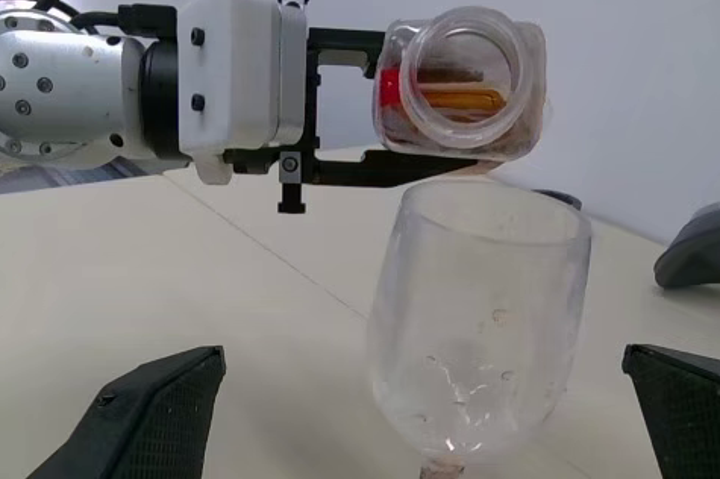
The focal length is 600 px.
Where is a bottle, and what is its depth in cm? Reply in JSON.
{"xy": [458, 90], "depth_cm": 19.5}
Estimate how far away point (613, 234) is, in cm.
65.2
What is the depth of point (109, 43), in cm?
22.2
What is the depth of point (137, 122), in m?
0.23
